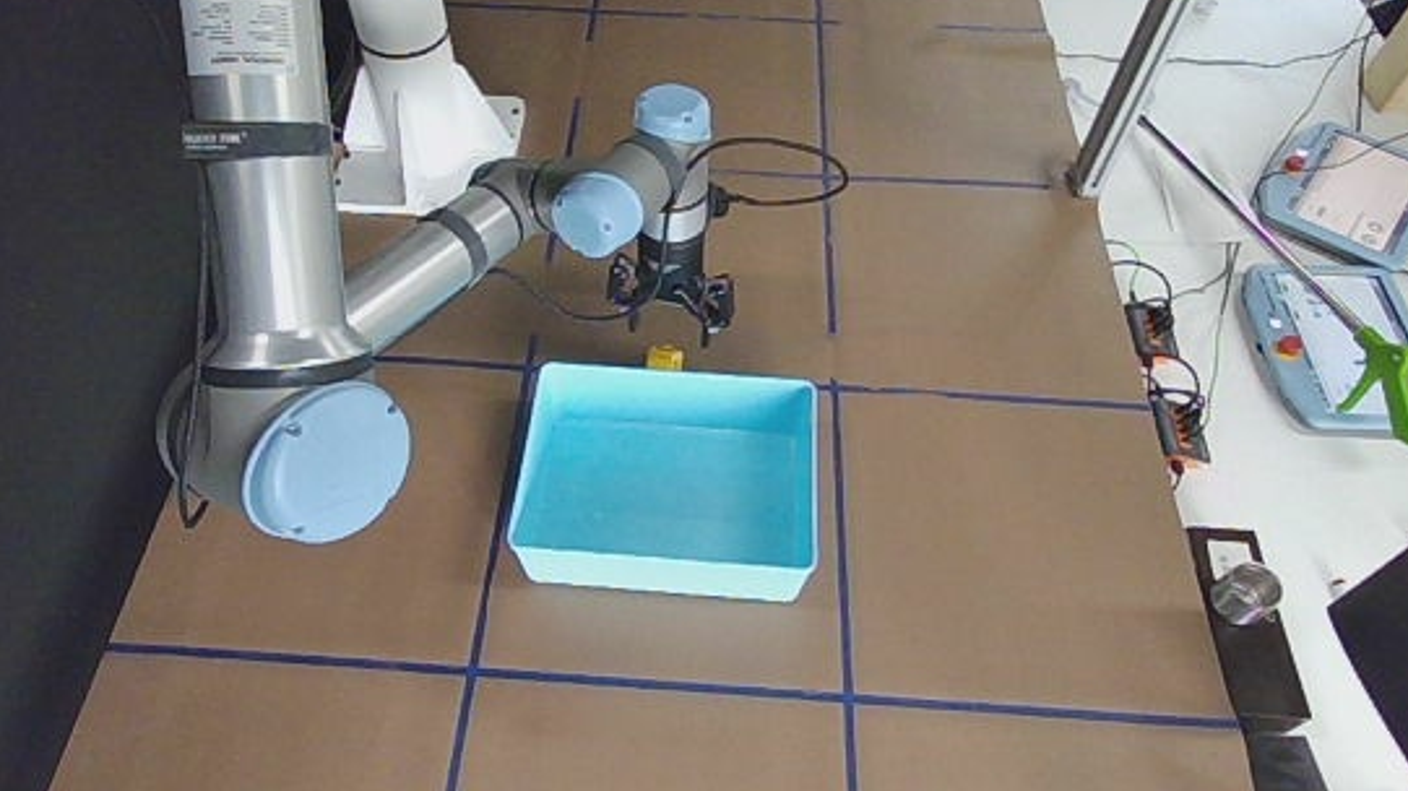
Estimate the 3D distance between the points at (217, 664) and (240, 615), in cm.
5.7
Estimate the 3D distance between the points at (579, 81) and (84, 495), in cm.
96.2
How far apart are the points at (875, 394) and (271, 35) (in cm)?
84.7
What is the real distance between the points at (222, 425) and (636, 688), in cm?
53.5
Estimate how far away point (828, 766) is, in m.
0.968
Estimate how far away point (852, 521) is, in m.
1.126
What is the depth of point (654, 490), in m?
1.142
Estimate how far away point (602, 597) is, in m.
1.069
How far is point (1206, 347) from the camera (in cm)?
138.9
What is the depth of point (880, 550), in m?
1.107
